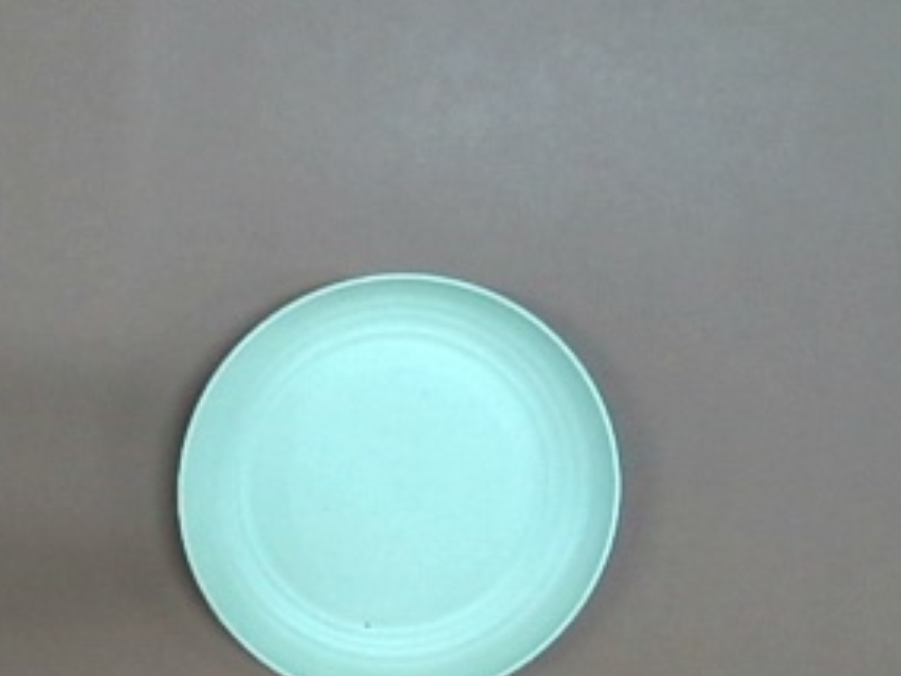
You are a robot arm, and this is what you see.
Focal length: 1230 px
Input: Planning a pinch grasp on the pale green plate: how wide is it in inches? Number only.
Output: 8.9
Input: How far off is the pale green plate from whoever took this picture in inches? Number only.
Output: 25.3
